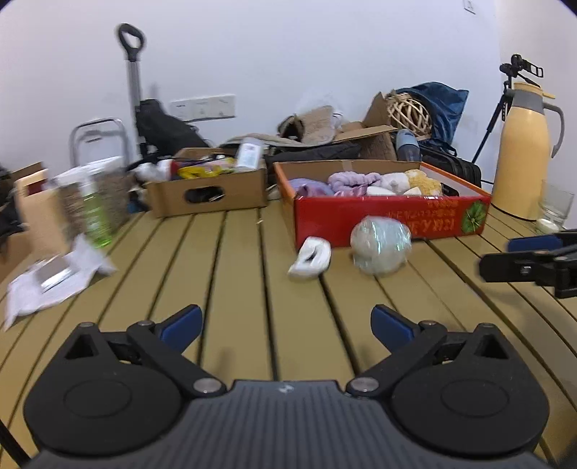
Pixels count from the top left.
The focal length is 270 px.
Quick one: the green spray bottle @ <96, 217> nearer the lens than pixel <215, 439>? No
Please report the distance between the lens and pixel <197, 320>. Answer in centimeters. 12.8
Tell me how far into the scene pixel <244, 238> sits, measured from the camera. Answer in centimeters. 37.6
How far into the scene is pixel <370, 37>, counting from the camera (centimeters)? 83.0
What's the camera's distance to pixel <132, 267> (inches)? 12.2
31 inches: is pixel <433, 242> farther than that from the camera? No
